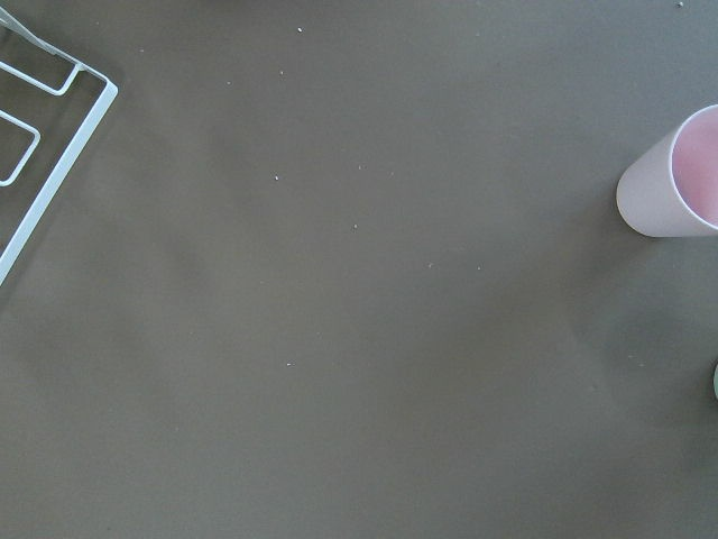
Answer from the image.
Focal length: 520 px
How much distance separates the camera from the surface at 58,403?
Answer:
36.1 centimetres
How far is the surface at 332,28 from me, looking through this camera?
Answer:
38.3 centimetres
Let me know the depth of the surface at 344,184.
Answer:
37.6 centimetres
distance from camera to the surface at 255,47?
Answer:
38.1 centimetres
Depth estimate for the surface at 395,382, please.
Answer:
36.8 centimetres
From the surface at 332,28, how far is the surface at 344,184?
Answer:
11.7 centimetres
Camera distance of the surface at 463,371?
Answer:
37.0 centimetres
